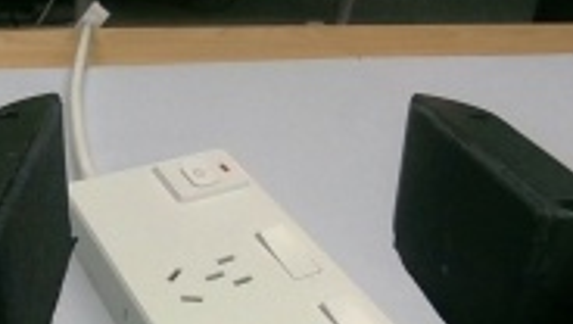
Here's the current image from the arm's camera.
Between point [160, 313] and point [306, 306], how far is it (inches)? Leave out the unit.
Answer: 2.2
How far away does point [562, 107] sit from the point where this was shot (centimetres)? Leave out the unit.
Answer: 51.9
